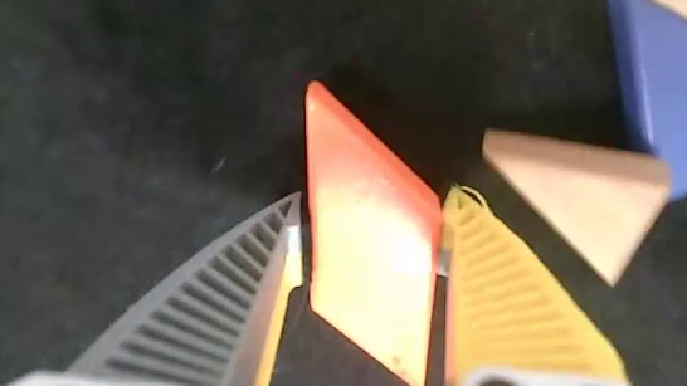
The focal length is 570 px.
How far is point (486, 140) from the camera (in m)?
0.115
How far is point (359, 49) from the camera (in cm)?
10.7
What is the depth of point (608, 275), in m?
0.124
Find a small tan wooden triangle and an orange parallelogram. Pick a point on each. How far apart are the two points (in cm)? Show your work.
Small tan wooden triangle: at (600, 194), depth ≈ 11.4 cm
Orange parallelogram: at (378, 219), depth ≈ 11.4 cm
Difference across the image ≈ 4.5 cm
Depth difference = 11.4 - 11.4 = 0.0 cm
Straight-line distance = sqrt(difference across the image^2 + depth difference^2) = sqrt(4.5^2 + 0.0^2) = 4.5 cm
